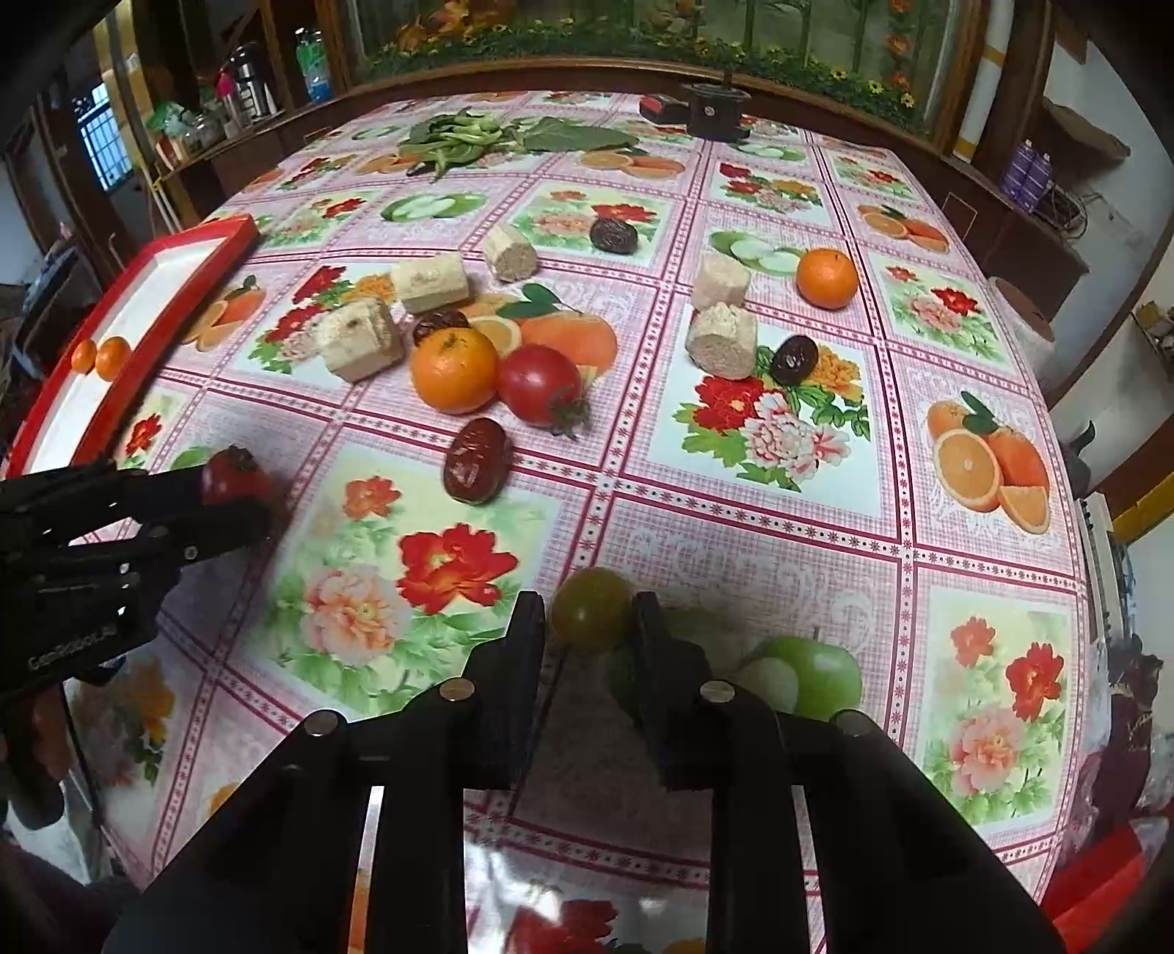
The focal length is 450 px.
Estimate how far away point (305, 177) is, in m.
0.353
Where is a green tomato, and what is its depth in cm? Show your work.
Pixel: (591, 610)
Opposite edges: (584, 652), (597, 567)
Size in the image = √((597 - 584)² + (652 - 567)²) = 86 px
True size ≈ 2.5 cm
Distance = focal length × true size / size in the image = 450 × 2.5 / 86 = 13.1 cm
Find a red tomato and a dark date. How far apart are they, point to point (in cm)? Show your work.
Red tomato: at (540, 384), depth ≈ 15.5 cm
Dark date: at (475, 461), depth ≈ 14.8 cm
Offset across the image ≈ 3.4 cm
Depth offset = 15.5 - 14.8 = 0.7 cm
Distance = √(offset across the image² + depth offset²) = √(3.4² + 0.7²) = 3.5 cm
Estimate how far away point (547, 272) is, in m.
0.223
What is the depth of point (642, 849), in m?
0.102
